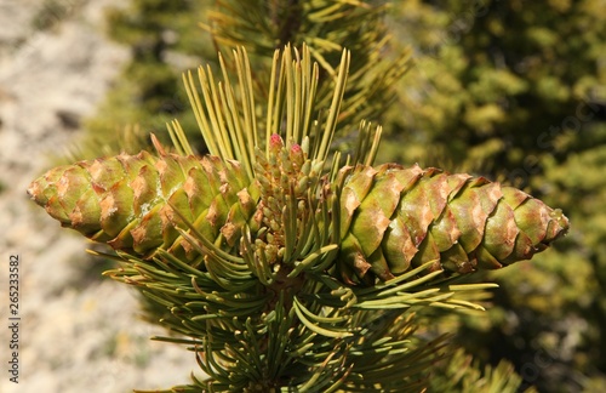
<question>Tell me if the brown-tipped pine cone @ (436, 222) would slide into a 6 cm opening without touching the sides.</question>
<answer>yes</answer>
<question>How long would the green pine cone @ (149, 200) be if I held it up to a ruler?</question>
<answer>Probably 9.0 cm.</answer>
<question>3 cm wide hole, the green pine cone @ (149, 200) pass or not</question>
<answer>no</answer>
